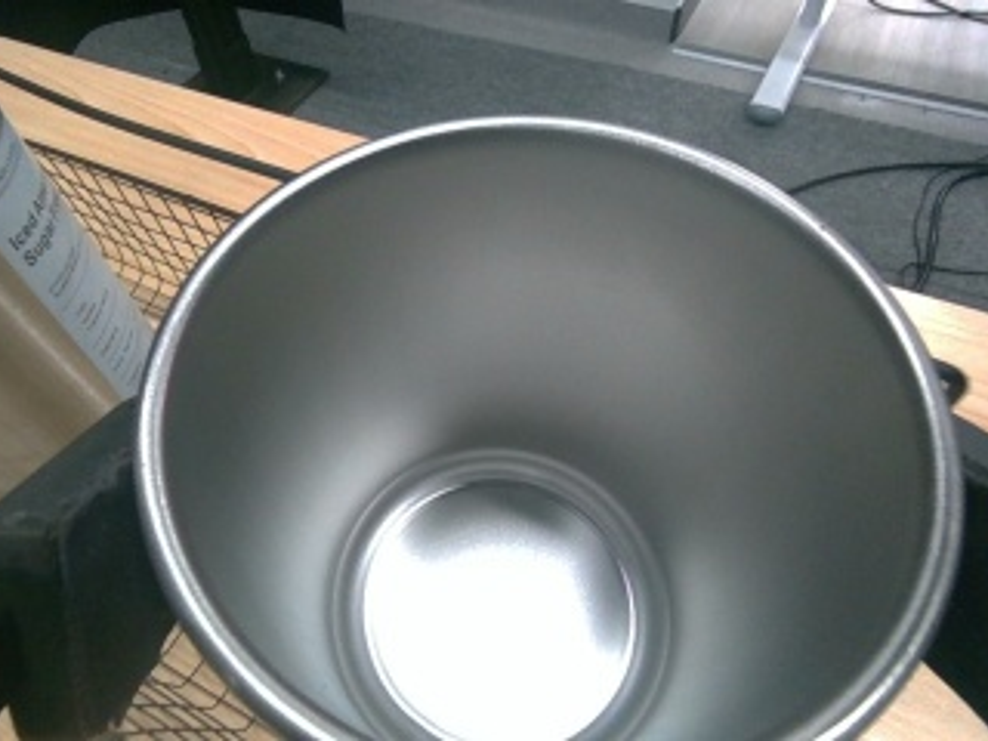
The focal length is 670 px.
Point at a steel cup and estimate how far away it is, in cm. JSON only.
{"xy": [548, 449], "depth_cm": 11.4}
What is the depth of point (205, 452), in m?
0.07
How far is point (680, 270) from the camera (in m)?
0.09
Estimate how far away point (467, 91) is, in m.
1.50
